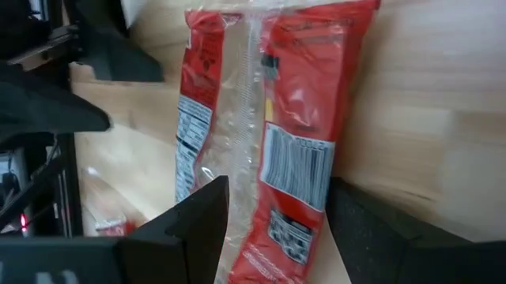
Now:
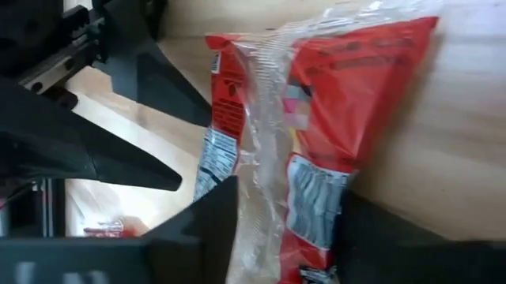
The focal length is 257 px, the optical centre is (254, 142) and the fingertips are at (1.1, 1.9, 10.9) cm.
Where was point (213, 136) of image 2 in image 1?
[185, 103]
